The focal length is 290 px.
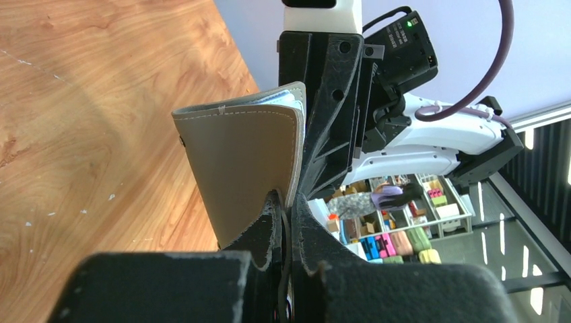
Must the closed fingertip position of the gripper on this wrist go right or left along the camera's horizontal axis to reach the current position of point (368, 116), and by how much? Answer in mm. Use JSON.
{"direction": "right", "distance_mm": 86}

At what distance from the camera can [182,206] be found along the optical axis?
0.308m

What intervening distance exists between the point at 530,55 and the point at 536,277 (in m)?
4.284

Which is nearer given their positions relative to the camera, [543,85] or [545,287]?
[543,85]

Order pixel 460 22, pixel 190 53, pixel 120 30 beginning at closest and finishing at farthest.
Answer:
pixel 120 30
pixel 190 53
pixel 460 22

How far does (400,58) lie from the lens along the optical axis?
0.868 ft

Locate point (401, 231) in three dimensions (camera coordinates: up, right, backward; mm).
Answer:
(-1006, 1651, -4324)

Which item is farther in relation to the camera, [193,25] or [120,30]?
[193,25]

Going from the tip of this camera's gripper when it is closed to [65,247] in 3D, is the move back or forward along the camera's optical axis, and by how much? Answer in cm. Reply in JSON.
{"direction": "forward", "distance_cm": 3.9}

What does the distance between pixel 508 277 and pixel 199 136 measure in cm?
495.7

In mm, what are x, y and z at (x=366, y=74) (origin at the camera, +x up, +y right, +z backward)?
(69, 58, -221)

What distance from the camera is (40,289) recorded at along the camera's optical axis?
16.9 cm

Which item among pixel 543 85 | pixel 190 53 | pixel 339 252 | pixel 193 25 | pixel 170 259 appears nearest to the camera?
pixel 170 259

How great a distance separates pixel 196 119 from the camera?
0.145 m

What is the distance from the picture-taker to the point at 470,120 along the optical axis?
0.398m

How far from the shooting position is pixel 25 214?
173 millimetres

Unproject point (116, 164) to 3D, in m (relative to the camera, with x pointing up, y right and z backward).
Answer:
(0.000, -0.148, -0.245)

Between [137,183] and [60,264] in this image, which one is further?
[137,183]

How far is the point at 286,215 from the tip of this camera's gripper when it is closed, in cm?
3.8

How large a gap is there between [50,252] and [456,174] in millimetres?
523

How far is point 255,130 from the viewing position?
0.448ft

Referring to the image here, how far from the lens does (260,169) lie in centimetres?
14.4

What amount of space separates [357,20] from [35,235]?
0.828 feet

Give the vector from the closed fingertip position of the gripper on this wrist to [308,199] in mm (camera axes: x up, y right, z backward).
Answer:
(-6, 14, -49)

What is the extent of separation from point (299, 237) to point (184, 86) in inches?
13.71

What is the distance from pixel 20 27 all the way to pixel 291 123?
221 mm

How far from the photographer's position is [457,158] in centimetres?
46.5
